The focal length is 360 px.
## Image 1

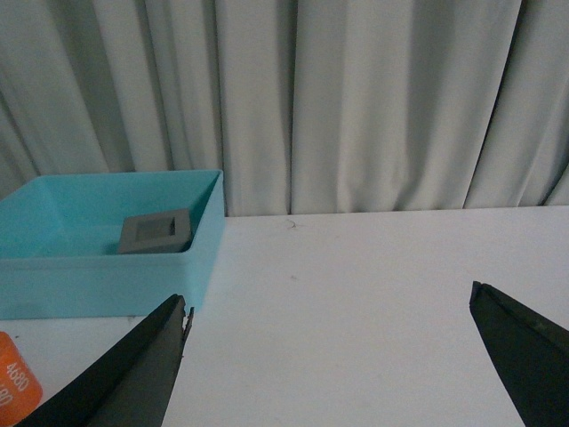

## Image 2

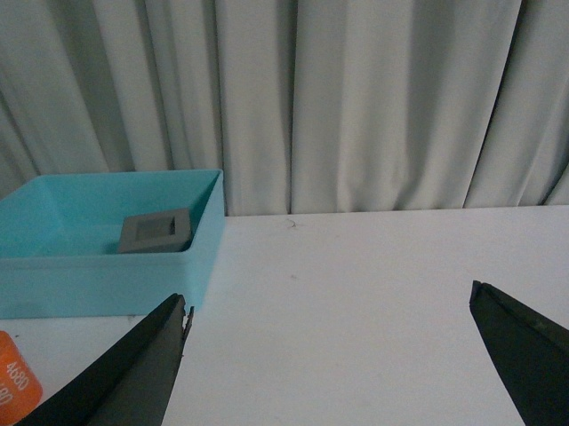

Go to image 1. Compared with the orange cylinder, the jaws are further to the right in the image.
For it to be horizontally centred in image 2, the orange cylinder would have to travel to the right.
